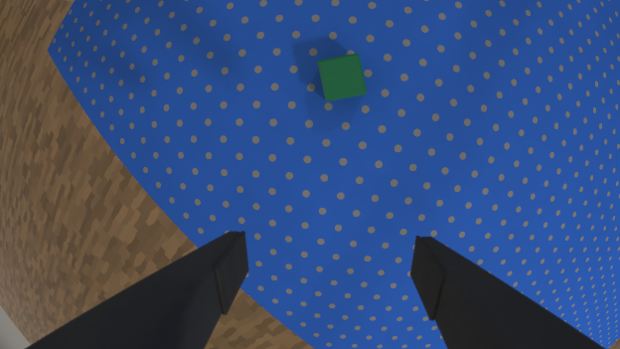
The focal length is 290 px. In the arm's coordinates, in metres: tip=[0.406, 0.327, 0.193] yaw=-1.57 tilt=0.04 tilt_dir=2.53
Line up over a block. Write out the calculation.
Block: pixel (342, 77)
Going straight down, the gripper lands at: (335, 174)
Gap right in the picture ≈ 0.003 m
Gap up in the picture ≈ 0.073 m
Picture right, in the arm's axes = (cos(yaw), sin(yaw)) = (cos(-1.57), sin(-1.57)) = (0.001, -1.000)
Picture up, in the arm's axes = (-sin(yaw), cos(yaw)) = (1.000, 0.001)
Move = gap right * picture right + gap up * picture up = 0.003 * (0.001, -1.000) + 0.073 * (1.000, 0.001) = (0.073, -0.003) m
Target = tip + move = (0.406, 0.327) + (0.073, -0.003) = (0.479, 0.324) m
Length of the move = sqrt(0.073^2 + (-0.003)^2) = 0.073 m
Lined up already (within 0.02 m)? 0.073 >= 0.02, so no
